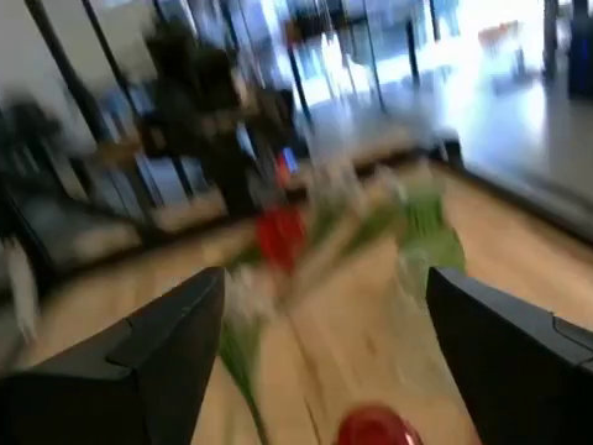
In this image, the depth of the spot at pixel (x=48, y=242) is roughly 68 centimetres.
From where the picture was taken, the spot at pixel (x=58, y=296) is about 55 centimetres away.
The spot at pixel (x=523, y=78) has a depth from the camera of 286 centimetres.
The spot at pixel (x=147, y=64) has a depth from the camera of 40 centimetres.
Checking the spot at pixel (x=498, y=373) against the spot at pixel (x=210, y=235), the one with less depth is the spot at pixel (x=498, y=373).
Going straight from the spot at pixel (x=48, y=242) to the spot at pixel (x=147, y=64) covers 44 centimetres.
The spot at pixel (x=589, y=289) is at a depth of 36 centimetres.
